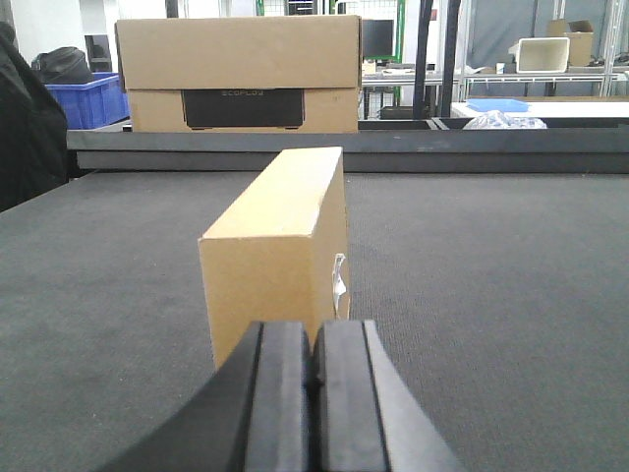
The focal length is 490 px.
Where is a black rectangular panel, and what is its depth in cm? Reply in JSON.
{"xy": [244, 109], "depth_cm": 97.0}
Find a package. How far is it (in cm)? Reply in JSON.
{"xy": [280, 247], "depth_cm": 20.3}
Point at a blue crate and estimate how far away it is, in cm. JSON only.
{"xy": [84, 98], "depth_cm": 159.0}
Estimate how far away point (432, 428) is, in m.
0.078
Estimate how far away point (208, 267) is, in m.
0.206
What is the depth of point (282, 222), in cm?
22.1
